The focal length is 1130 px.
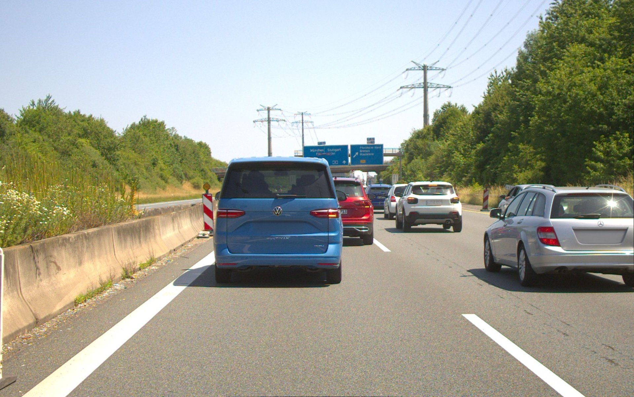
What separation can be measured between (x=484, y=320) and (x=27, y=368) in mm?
5304

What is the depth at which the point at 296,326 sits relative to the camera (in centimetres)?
1182

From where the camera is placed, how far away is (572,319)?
12.6 metres

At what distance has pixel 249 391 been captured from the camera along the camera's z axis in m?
8.25

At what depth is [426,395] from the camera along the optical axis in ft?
26.5

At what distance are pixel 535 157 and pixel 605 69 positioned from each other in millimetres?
16309

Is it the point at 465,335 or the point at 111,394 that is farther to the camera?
the point at 465,335

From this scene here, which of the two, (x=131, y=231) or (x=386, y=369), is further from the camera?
(x=131, y=231)

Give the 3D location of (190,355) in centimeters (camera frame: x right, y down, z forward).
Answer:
(-109, 139, 989)

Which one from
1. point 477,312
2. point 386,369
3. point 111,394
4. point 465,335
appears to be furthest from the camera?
point 477,312

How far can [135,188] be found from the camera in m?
21.3

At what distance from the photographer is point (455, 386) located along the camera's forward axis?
8466 mm

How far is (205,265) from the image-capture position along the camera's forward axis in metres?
20.4

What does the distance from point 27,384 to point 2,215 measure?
413 centimetres

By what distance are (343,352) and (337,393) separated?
2.04 m

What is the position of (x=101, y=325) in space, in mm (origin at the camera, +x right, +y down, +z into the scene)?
(-2240, 1367, 11882)

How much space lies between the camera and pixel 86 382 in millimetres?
8601

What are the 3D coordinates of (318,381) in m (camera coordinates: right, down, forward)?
(0.03, 1.42, 8.69)

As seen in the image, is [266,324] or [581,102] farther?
[581,102]

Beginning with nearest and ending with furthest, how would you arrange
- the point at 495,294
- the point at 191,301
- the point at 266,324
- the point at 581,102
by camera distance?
1. the point at 266,324
2. the point at 191,301
3. the point at 495,294
4. the point at 581,102

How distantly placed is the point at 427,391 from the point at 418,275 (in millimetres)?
10220

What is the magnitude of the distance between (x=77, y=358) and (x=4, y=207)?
3036 millimetres

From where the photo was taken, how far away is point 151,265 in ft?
63.1
